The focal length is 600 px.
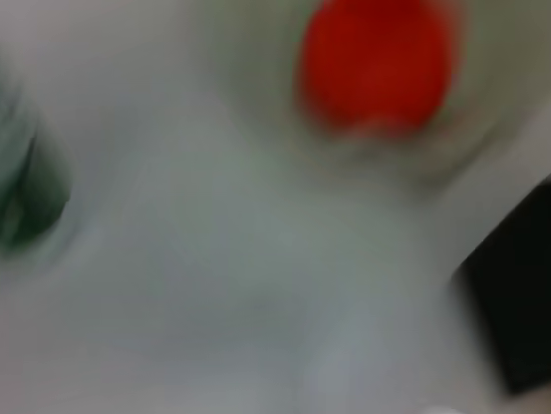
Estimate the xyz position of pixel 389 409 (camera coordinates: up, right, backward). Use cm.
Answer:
(-10.9, 6.1, -32.2)

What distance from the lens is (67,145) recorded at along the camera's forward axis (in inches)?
15.04

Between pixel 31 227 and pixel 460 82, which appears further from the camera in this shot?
pixel 460 82

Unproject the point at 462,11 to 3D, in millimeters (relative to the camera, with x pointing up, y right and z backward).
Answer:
(124, 119, -383)

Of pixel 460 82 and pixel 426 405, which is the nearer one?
pixel 426 405

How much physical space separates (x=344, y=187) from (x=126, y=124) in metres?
0.14

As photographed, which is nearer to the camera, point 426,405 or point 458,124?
point 426,405

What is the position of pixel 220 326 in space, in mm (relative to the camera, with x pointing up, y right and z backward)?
(-67, -31, -338)

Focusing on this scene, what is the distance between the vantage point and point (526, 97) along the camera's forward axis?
1.318 feet

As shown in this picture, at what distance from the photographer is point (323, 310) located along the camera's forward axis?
0.34 metres

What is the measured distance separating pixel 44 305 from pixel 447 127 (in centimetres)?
26.3

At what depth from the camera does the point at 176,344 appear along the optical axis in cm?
33.4

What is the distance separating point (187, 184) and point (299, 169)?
2.75 inches

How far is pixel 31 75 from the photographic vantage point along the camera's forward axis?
15.76 inches

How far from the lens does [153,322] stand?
339mm

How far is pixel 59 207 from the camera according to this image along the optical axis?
35.7 centimetres

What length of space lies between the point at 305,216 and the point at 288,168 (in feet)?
0.11

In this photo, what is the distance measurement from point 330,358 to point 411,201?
110 millimetres

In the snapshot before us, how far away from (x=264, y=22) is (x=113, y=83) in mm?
107

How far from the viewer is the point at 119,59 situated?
1.334ft

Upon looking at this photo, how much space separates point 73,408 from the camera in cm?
31.9
